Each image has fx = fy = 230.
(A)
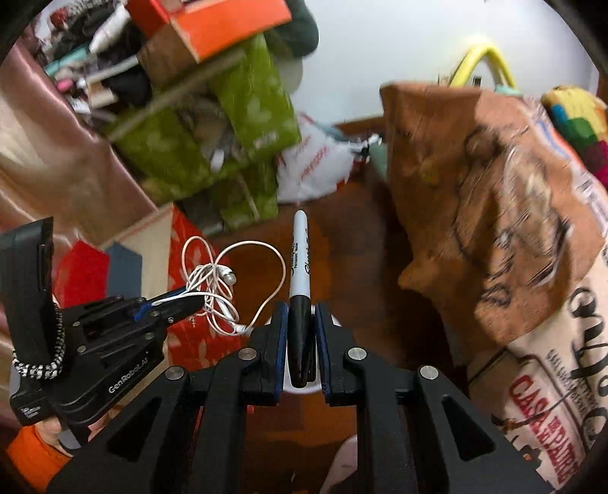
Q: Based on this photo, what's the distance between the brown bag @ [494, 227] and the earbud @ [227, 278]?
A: 0.285 metres
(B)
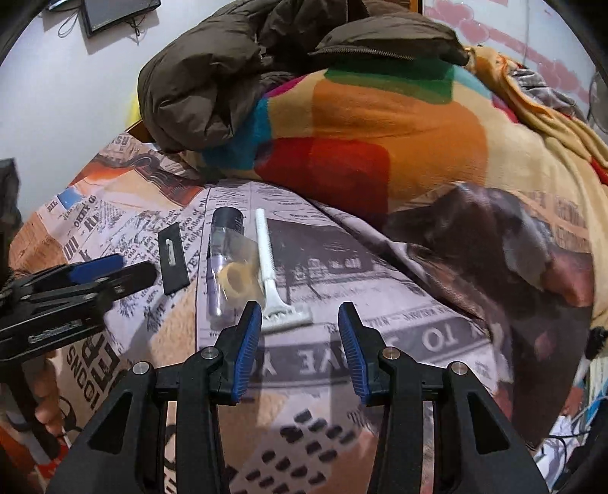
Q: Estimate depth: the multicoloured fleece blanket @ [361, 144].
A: 0.205 metres
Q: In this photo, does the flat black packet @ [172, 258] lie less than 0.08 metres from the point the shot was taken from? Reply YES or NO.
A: NO
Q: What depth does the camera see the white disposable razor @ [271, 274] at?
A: 0.150 metres
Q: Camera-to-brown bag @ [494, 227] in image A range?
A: 0.187 metres
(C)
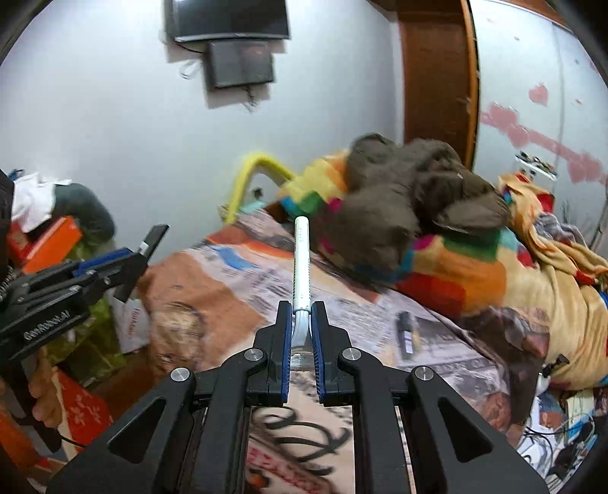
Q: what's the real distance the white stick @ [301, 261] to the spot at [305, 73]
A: 1.677 metres
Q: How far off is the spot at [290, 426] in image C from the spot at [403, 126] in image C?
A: 2.983 metres
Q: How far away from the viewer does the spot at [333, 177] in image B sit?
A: 0.229 metres
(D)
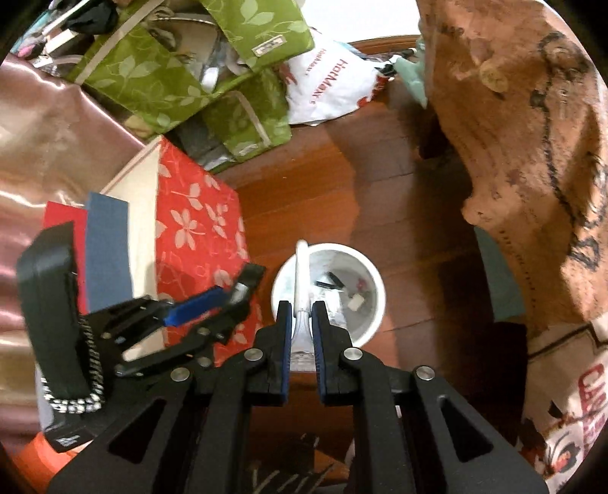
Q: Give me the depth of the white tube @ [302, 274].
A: 0.130 metres
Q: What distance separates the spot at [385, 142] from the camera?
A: 0.577 metres
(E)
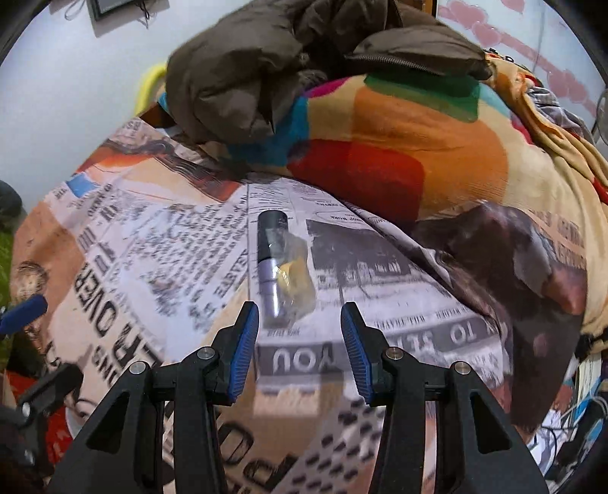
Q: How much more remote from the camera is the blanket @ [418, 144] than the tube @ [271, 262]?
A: 0.034 metres
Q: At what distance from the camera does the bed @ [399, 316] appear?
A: 0.161 metres
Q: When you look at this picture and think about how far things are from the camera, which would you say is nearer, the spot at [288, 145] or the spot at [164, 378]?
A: the spot at [164, 378]
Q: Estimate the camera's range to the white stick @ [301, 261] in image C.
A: 0.135 metres
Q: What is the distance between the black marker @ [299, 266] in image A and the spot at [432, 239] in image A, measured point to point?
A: 0.228 metres
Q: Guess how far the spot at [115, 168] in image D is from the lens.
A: 0.428 metres
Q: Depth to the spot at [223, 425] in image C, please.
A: 0.044 metres
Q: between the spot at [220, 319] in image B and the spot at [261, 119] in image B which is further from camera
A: the spot at [261, 119] in image B
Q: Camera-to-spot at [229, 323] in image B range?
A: 0.149 metres
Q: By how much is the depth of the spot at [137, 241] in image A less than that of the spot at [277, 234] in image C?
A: 0.278 metres
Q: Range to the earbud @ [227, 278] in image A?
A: 0.207 metres
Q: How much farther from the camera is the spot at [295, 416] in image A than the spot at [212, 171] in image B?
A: 0.171 metres
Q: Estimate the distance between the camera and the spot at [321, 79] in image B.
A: 0.205 metres
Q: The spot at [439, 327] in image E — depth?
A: 0.152 metres
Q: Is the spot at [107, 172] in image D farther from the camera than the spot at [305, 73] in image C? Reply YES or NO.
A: NO
